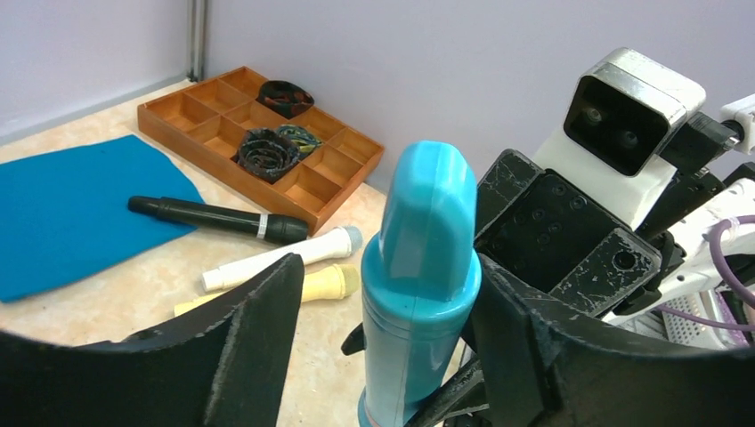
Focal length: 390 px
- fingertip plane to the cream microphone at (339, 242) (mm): 254
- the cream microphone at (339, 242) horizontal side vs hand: left
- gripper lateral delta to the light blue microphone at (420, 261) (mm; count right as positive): 8
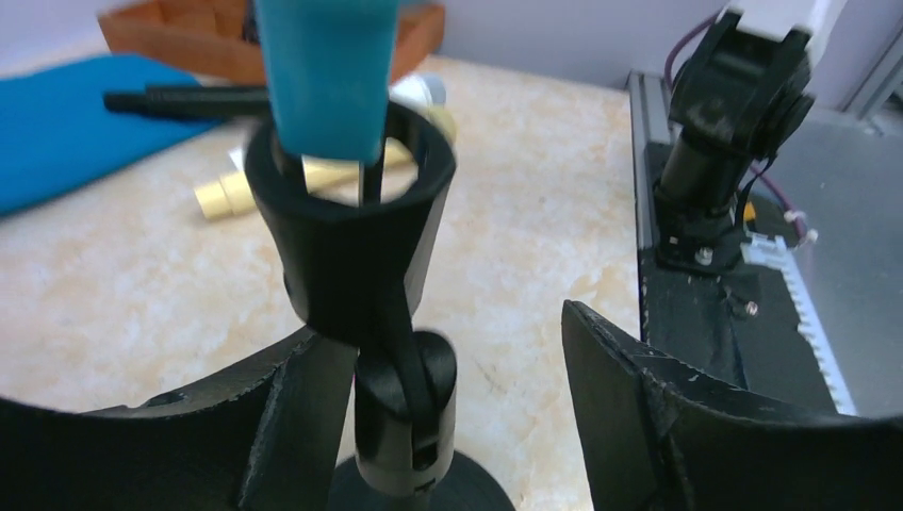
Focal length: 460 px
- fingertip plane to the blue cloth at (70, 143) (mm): 236
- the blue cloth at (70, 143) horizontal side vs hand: left
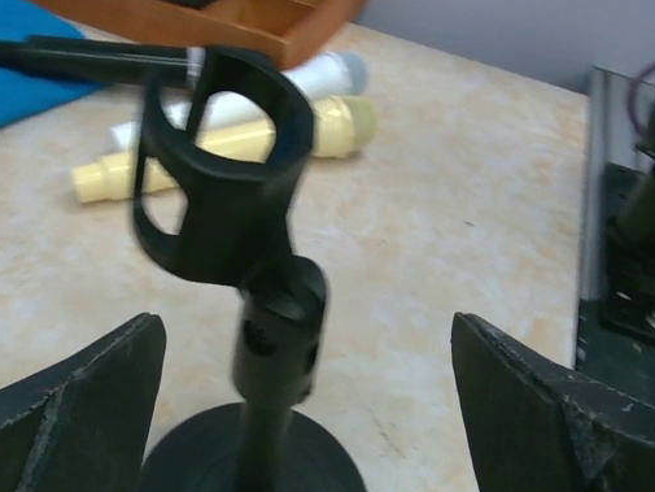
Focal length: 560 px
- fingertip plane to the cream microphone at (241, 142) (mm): 252
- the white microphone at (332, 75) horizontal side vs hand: right
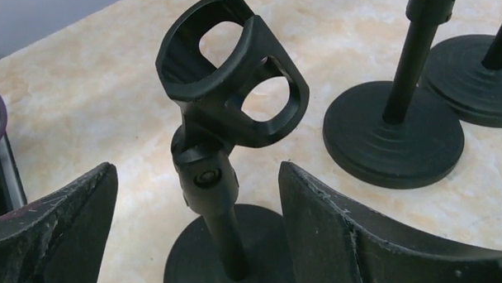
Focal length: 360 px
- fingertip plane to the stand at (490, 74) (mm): 157
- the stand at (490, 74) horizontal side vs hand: right
